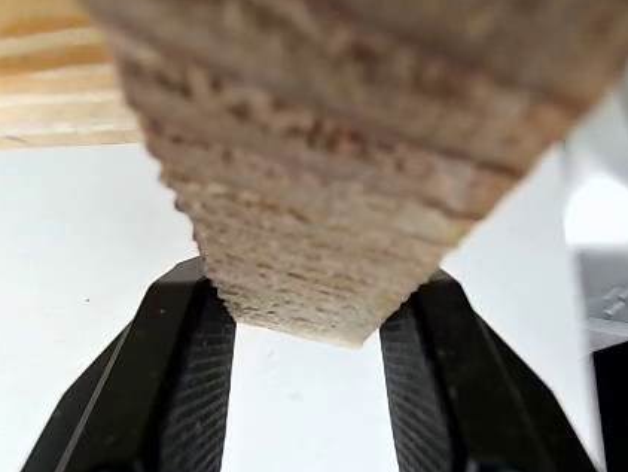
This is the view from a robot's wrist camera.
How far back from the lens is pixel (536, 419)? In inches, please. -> 2.3 inches.
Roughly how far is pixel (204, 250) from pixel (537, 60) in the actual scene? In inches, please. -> 1.8 inches.
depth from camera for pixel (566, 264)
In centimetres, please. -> 20.7 centimetres.
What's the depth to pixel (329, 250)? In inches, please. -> 2.4 inches.
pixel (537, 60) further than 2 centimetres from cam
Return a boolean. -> True
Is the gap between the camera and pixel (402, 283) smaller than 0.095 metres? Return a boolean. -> True
